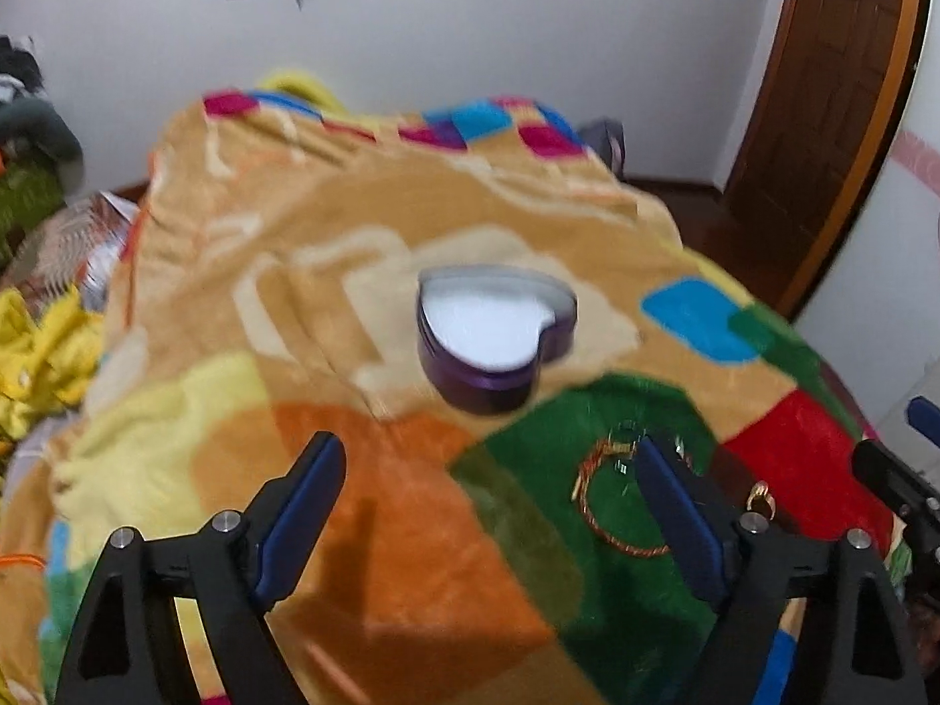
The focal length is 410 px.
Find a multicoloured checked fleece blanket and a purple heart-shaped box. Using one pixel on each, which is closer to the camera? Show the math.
Multicoloured checked fleece blanket: pixel (457, 619), depth: about 12.0 cm
Purple heart-shaped box: pixel (490, 323), depth: about 25.0 cm
Depths: 12.0 < 25.0
Closer: multicoloured checked fleece blanket
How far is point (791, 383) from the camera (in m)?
0.252
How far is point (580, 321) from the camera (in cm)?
29.2
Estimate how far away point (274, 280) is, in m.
0.268
